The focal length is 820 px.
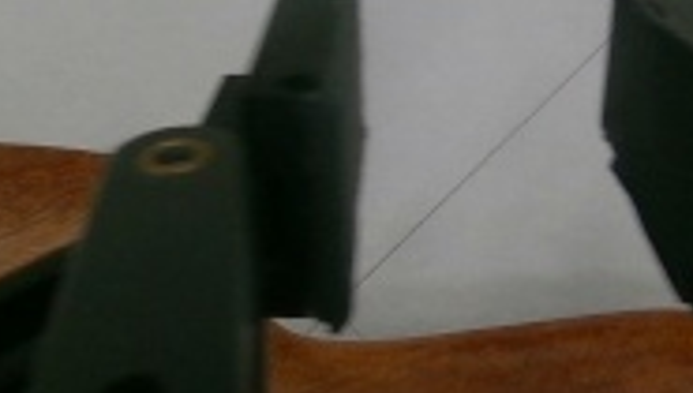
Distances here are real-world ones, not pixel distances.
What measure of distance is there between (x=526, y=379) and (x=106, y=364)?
11.0 centimetres

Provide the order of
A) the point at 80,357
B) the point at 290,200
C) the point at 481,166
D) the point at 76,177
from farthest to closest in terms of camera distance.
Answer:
the point at 481,166 > the point at 76,177 > the point at 290,200 > the point at 80,357

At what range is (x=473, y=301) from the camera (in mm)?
179

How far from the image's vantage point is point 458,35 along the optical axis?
0.190 meters

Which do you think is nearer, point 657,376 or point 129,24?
point 657,376

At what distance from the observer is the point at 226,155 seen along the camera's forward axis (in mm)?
81

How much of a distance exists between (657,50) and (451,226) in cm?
9.5

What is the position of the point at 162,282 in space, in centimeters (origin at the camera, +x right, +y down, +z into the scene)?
(-1.4, 0.7, 6.6)

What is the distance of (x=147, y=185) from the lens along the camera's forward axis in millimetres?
78

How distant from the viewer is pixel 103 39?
7.35 inches

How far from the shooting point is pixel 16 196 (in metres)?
0.139

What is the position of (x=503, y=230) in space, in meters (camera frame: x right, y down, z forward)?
(0.036, 0.007, 0.182)

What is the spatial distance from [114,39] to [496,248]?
98 mm

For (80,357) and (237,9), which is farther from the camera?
(237,9)

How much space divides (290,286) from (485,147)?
0.105m

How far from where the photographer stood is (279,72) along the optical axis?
8.5 centimetres

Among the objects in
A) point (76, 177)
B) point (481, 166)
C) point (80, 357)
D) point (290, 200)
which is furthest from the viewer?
point (481, 166)

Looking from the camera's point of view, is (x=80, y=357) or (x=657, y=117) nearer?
(x=80, y=357)

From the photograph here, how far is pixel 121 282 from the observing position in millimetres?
67

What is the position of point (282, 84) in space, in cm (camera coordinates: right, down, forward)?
(-0.6, -1.2, 8.4)

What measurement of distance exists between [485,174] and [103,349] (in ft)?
0.438

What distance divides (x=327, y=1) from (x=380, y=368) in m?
0.075

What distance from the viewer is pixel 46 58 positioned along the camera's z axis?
0.608ft
